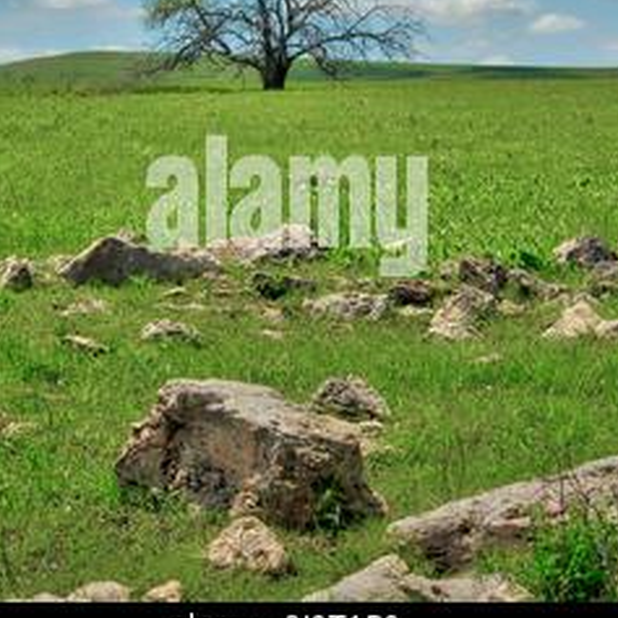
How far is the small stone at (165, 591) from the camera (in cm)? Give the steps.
Opposite edges: (142, 594), (184, 594)
Physical span ≈ 25.9 cm
Span in the image = 184 − 142 = 42 px
Focal length ≈ 1620 px
Depth = focal length × physical span / span in the image = 1620 × 25.9 / 42 = 999.0 cm
